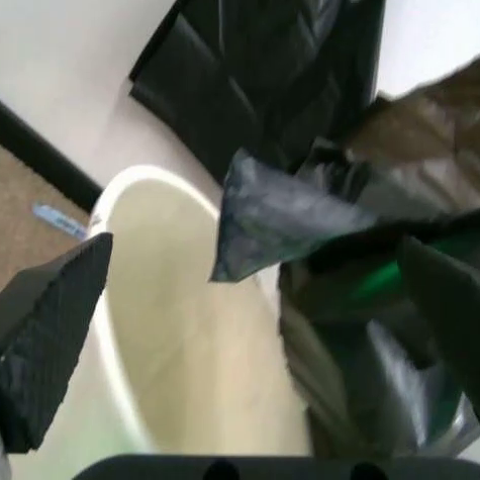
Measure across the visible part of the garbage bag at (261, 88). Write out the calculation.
Physical span ~ 38.4 cm
Opposite edges: (132, 88), (373, 88)
Apparent span = 373 - 132 = 241 px
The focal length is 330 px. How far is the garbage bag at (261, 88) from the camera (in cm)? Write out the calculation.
Distance = focal length * physical span / apparent span = 330 * 38.4 / 241 = 52.6 cm
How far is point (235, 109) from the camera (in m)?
0.525
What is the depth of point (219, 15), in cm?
44.6
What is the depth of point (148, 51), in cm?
46.4
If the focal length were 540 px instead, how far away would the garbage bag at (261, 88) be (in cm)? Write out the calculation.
Distance = focal length * physical span / apparent span = 540 * 38.4 / 241 = 86.0 cm
